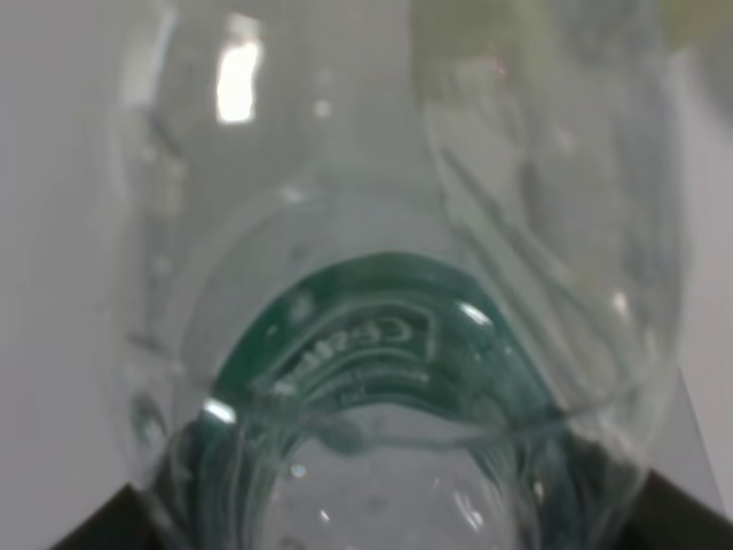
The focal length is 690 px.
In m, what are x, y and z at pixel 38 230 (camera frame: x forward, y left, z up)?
(0.283, 0.132, 0.016)

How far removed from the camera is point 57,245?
285 mm

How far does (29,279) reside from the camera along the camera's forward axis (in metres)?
0.283

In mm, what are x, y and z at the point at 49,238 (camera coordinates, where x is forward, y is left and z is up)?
(285, 128, 13)

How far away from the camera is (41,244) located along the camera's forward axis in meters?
0.284

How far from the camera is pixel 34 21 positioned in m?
0.276

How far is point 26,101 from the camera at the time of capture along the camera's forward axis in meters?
0.277

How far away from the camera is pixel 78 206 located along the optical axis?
28.6cm

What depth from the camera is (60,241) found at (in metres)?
0.285

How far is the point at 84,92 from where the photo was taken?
11.13 inches

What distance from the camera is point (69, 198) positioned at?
285 mm

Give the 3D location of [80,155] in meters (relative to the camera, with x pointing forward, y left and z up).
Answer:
(0.285, 0.115, 0.047)
